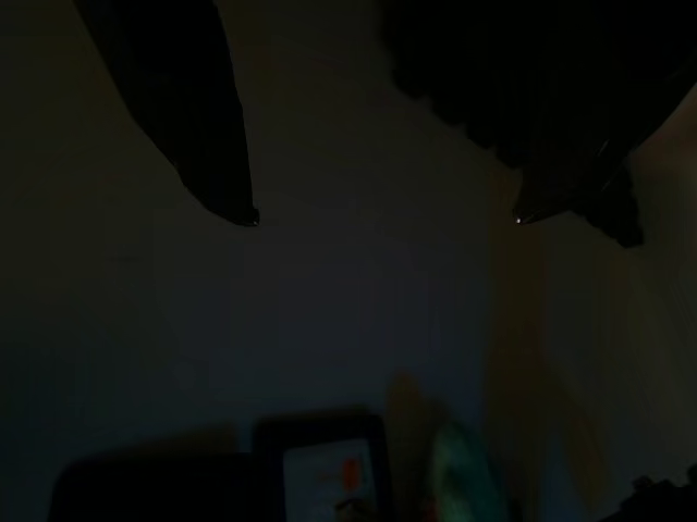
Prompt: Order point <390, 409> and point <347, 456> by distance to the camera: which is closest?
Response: point <347, 456>

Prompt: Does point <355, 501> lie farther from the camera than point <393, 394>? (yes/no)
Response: no

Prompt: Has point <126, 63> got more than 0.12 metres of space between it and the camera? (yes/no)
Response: no

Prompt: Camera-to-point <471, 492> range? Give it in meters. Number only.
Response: 0.235

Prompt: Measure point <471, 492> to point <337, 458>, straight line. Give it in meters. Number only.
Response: 0.075

